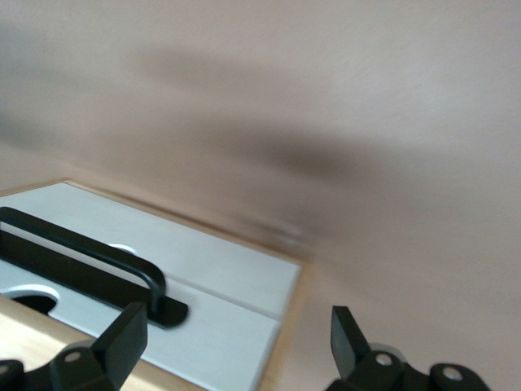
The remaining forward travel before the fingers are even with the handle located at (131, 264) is 6.2 centimetres.
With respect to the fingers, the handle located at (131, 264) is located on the left.
